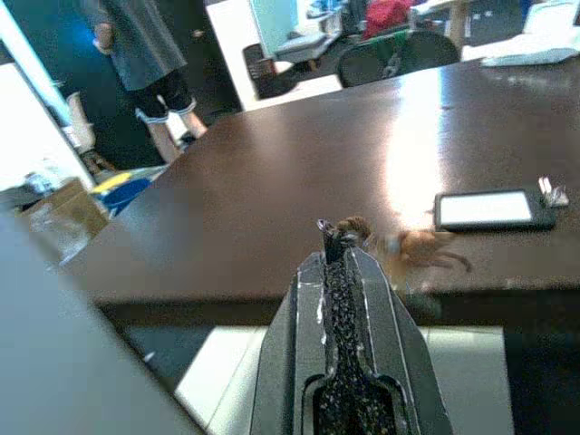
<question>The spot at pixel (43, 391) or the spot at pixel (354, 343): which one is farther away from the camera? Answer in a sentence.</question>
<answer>Of the spot at pixel (43, 391) and the spot at pixel (354, 343), the more distant from the viewpoint is the spot at pixel (43, 391).</answer>
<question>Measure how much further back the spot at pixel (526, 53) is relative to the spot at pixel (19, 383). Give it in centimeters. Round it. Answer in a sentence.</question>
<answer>Seen from the camera, the spot at pixel (526, 53) lies further off than the spot at pixel (19, 383) by about 35 cm.</answer>
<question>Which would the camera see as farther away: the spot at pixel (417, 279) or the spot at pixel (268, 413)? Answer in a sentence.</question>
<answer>Out of the spot at pixel (417, 279) and the spot at pixel (268, 413), the one further from the camera is the spot at pixel (417, 279).</answer>
